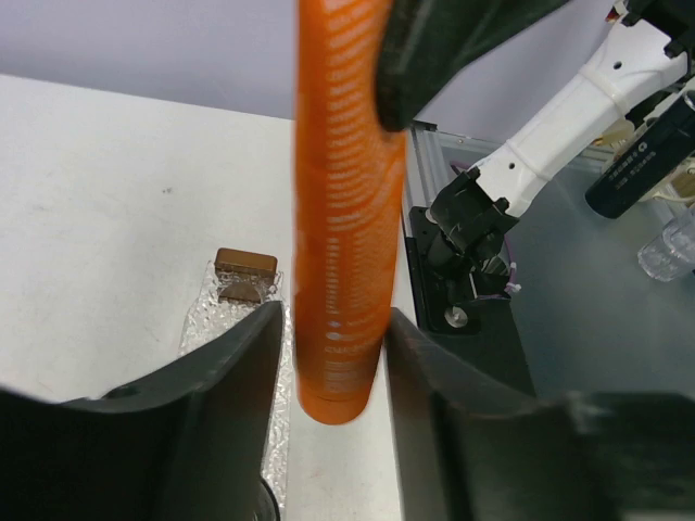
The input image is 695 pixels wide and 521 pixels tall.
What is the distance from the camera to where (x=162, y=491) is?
0.210ft

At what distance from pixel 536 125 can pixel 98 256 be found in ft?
1.60

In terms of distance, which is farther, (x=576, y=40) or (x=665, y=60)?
(x=576, y=40)

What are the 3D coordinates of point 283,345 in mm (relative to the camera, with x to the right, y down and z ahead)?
(-66, 87, 463)

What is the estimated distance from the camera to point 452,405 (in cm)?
6.5

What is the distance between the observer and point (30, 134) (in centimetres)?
54.7

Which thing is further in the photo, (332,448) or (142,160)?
(142,160)

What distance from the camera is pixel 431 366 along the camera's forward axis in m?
0.09

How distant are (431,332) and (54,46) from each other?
2.149ft

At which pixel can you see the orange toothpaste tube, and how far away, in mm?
[339,195], 76 mm

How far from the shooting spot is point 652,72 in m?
0.36

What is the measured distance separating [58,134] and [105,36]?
15.8cm

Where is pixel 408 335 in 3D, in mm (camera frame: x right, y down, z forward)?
(16, 18, 110)

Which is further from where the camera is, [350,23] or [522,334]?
[522,334]

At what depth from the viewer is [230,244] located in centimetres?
52.3

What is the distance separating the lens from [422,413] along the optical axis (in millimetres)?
79

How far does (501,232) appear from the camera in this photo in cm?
46.6

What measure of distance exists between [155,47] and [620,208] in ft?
2.53
